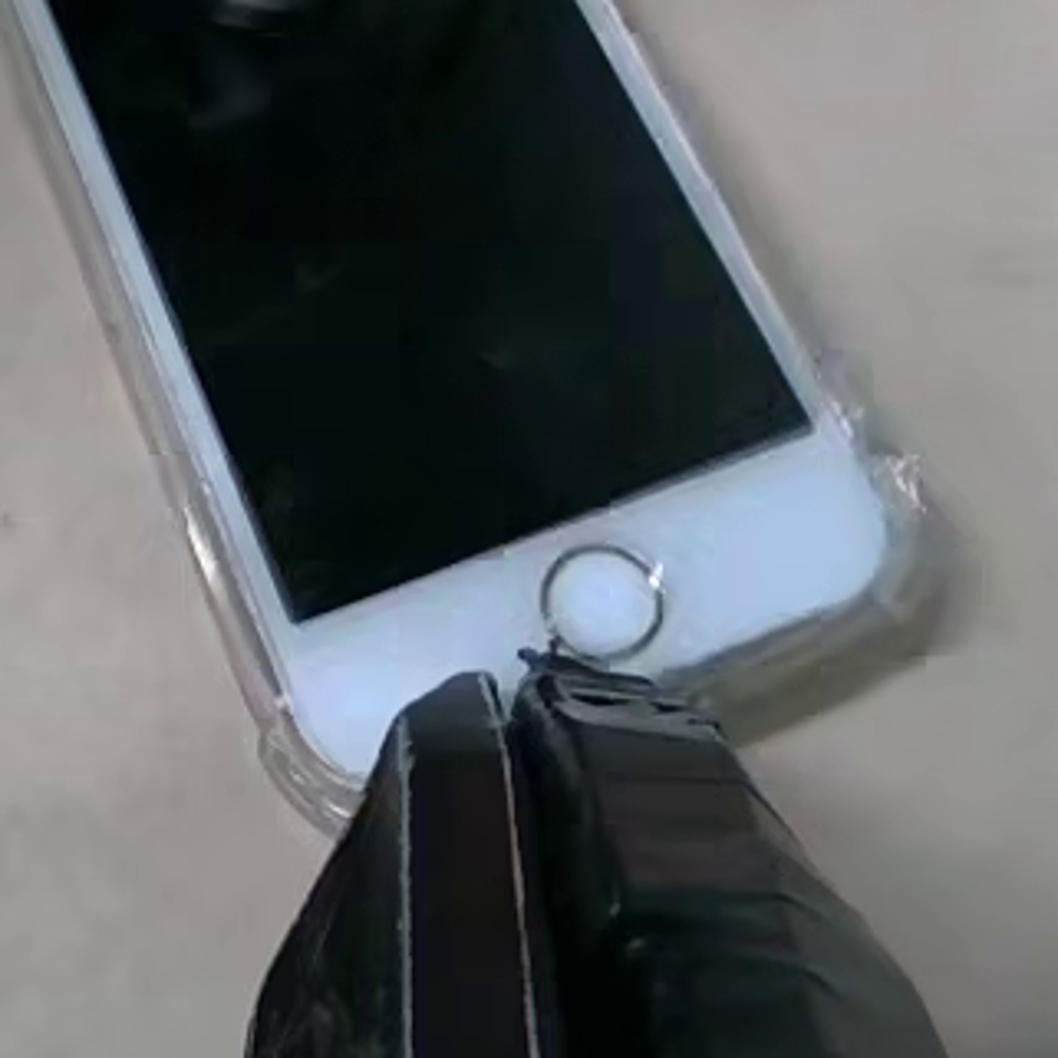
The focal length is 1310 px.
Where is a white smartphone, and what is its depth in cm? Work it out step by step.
Location: (482, 397)
Edge pixels: (126, 364), (689, 149)
Size in the image = sqrt((689 - 126)**2 + (364 - 149)**2) = 603 px
Physical size ~ 5.6 cm
Distance = focal length * physical size / size in the image = 1310 * 5.6 / 603 = 12.2 cm
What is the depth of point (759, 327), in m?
0.114
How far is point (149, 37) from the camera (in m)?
0.126
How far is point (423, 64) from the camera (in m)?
0.124
